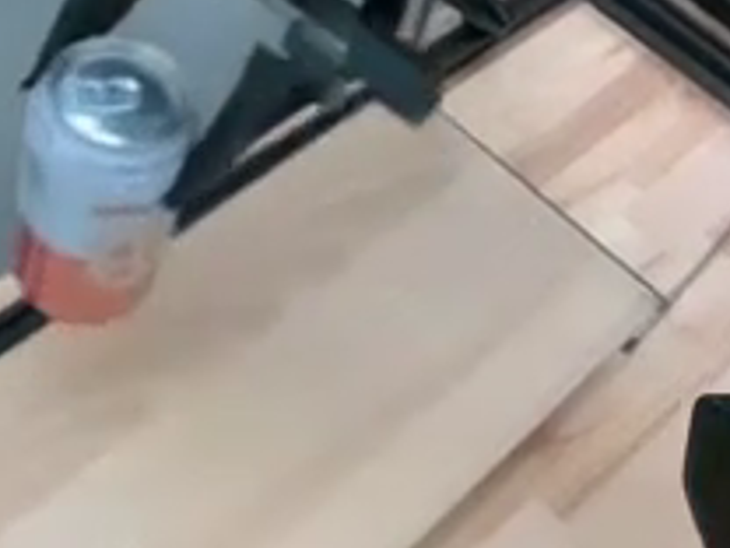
Input: Does the camera see the shelf at (275, 360) at a greater distance than the spot at pixel (707, 461)?
Output: Yes
Input: Estimate how far from the lens the spot at pixel (250, 166) is. Roughly is fine. Write numbers in words.
Output: Sixty-four centimetres
Input: Report the point-to-point distance between the shelf at (275, 360) and the spot at pixel (619, 483). Roughly is fine. Write numbers in words.
Output: Twenty centimetres
Input: Say the depth of the spot at pixel (370, 342). Roughly is fine. Write numbers in words.
Output: Fifty-nine centimetres
Input: The spot at pixel (721, 72) is how far from the camera? Roughly is fine. Write numbers in words.
Output: Seventy-eight centimetres
